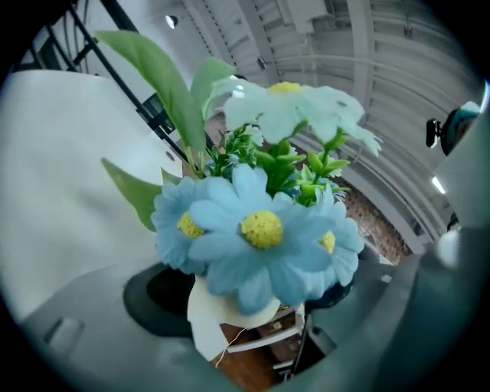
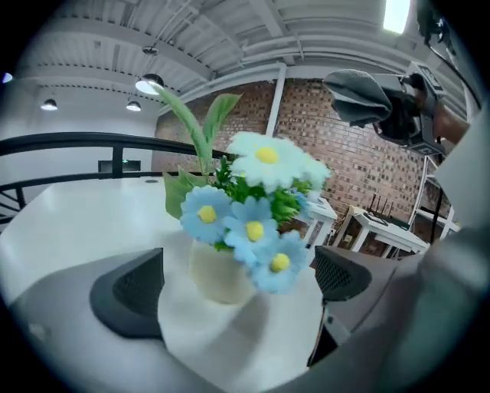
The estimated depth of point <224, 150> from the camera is 2.04 m.
